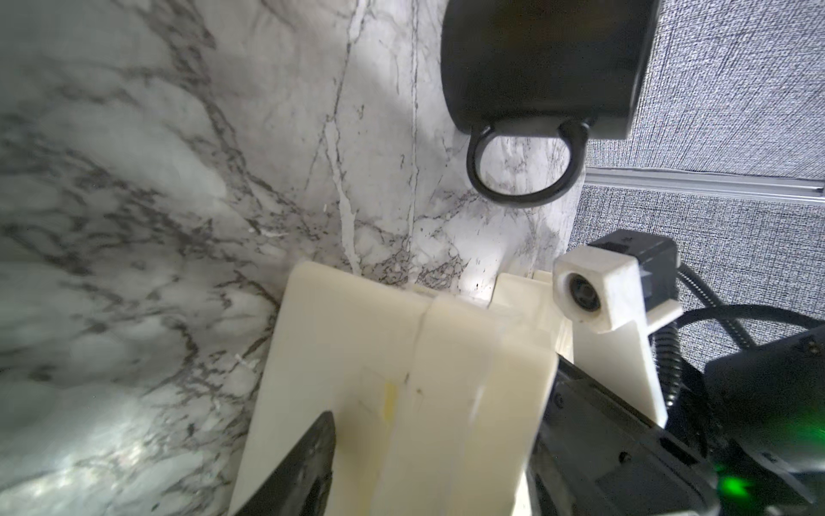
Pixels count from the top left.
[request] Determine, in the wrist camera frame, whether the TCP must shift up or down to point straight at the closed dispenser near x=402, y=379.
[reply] up
